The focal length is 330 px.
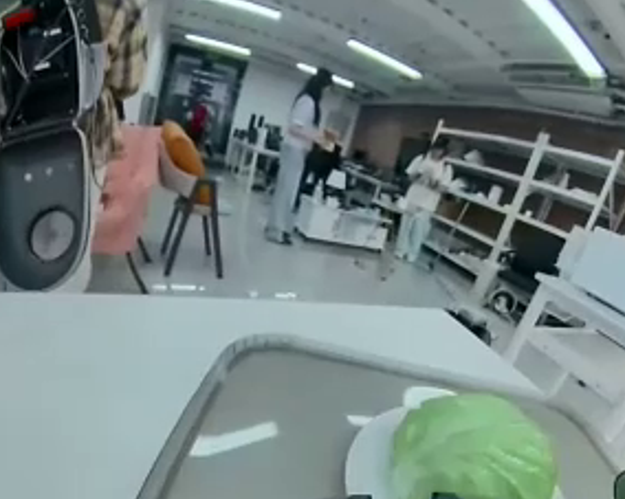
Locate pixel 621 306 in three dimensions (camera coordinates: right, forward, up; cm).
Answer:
(107.1, 83.8, -15.1)

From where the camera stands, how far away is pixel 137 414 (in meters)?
0.190

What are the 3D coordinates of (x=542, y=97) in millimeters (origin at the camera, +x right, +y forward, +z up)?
(2656, 3448, 2044)

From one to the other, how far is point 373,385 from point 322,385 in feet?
0.147

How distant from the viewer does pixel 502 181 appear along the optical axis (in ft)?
12.640

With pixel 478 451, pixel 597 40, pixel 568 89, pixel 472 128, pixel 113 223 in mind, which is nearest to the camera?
pixel 478 451

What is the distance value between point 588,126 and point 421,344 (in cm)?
441.7

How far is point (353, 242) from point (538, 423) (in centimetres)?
353.9

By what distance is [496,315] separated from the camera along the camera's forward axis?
283.0 centimetres

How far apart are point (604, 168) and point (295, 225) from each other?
329.8cm

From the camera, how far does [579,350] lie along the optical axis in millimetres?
954

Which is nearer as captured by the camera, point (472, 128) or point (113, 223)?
point (113, 223)

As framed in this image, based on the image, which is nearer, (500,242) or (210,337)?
(210,337)

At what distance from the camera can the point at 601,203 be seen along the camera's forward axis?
8.095ft

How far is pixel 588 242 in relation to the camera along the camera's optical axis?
1014mm

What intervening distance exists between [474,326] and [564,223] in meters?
2.540

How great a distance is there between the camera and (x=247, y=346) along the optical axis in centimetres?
27.0

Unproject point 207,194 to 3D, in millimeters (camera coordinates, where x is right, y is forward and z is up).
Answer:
(-618, 2067, 331)

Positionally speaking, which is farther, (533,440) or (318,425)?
(318,425)

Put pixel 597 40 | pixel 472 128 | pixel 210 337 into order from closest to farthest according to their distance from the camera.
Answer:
pixel 210 337
pixel 597 40
pixel 472 128

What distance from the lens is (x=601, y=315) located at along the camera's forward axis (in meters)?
0.809

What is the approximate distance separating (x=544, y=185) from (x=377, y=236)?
1.945m

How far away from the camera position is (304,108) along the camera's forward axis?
298.7 cm
